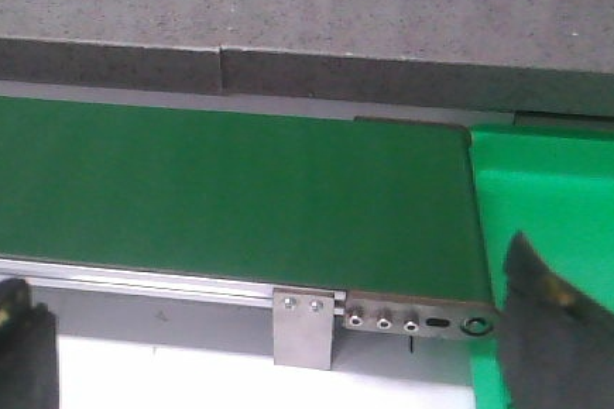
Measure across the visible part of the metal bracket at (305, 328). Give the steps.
Actual span ~ 3.3 cm
Endpoints: (272, 327), (331, 330)
Span in the image = sqrt((331 - 272)**2 + (330 - 327)**2) = 59 px
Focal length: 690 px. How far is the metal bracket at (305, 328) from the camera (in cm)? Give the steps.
Distance from the camera = focal length * actual span / span in the image = 690 * 3.3 / 59 = 38.6 cm
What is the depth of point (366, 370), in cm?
41.3
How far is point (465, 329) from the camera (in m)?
0.37
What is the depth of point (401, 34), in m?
0.54
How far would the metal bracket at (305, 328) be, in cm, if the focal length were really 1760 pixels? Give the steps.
Distance from the camera = focal length * actual span / span in the image = 1760 * 3.3 / 59 = 98.4 cm
